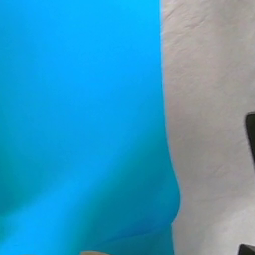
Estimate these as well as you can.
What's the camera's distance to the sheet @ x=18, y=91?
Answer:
Somewhere near 4 in.
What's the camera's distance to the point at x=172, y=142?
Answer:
Somewhere near 6 in.
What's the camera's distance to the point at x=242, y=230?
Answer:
Somewhere near 9 in.
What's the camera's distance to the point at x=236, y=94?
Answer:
Somewhere near 8 in.
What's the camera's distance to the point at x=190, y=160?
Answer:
Somewhere near 7 in.
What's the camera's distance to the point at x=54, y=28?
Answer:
Somewhere near 4 in.
